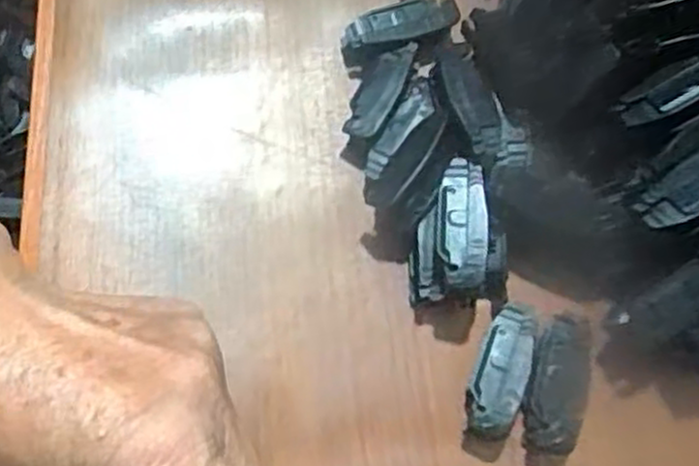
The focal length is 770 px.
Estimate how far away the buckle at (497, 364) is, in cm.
27.9
